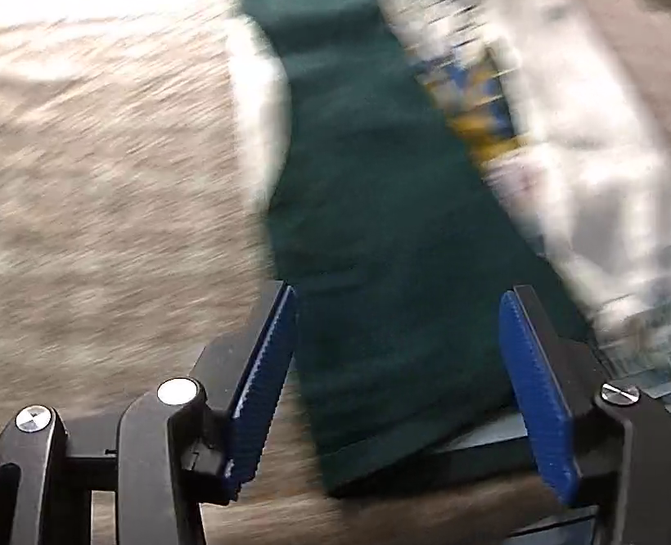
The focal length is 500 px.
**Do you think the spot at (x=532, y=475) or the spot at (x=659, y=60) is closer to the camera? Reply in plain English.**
The spot at (x=532, y=475) is in front.

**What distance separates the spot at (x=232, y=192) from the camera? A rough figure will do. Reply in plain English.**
I'd estimate 227 millimetres.

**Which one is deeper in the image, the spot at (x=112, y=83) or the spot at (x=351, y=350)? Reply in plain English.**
That's the spot at (x=112, y=83).

